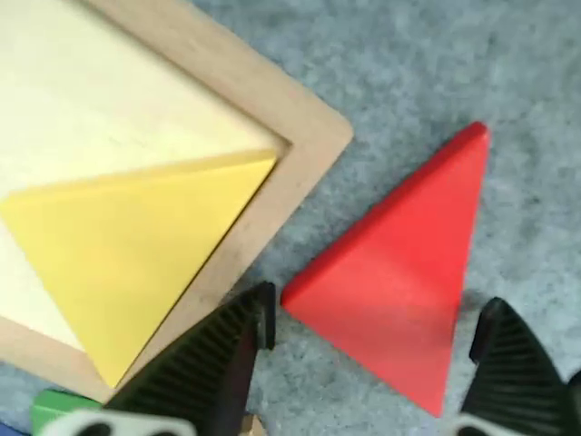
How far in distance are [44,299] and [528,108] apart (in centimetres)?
14.2

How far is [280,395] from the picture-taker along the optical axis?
0.144 meters

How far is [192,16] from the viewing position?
0.080 metres

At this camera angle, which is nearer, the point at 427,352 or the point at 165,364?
the point at 165,364

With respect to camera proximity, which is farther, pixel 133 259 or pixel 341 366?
pixel 341 366

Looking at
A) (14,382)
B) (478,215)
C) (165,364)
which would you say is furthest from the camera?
(14,382)

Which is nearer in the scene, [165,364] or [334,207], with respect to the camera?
[165,364]

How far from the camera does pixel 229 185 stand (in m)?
0.095

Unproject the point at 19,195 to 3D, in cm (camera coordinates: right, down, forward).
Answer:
(-6.9, -0.5, 10.0)

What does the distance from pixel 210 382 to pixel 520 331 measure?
7.2 centimetres

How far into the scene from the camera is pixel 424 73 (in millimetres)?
91

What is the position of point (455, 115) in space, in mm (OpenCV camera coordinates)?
(36, -24, 95)

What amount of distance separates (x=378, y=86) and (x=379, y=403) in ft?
0.353

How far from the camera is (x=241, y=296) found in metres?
0.109

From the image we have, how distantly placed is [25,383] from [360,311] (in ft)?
0.412

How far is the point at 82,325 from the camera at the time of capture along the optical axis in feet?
0.389

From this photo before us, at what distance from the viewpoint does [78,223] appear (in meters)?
0.102

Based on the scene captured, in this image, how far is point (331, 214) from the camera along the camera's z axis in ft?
0.357

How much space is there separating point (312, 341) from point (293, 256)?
0.108 ft

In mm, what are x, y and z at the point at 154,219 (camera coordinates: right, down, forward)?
(-36, 0, 101)

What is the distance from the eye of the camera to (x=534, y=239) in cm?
11.0

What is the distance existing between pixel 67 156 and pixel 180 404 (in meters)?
0.065

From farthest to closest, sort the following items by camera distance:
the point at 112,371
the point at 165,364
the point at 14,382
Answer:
the point at 14,382 → the point at 112,371 → the point at 165,364
